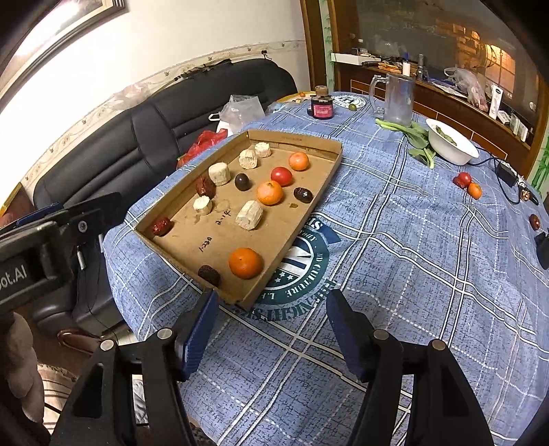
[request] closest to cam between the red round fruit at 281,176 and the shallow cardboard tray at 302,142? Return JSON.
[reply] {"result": "red round fruit"}
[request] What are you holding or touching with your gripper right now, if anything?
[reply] My gripper is open and isn't holding anything.
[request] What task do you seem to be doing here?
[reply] I seem to be sorting or picking up small food items such as fruit at a table.
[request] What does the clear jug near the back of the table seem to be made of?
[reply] Clear glass or plastic
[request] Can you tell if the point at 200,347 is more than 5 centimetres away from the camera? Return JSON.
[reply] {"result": true}
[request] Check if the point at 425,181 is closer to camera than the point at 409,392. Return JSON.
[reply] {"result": false}
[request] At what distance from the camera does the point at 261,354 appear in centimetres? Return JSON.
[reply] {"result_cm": 18.0}
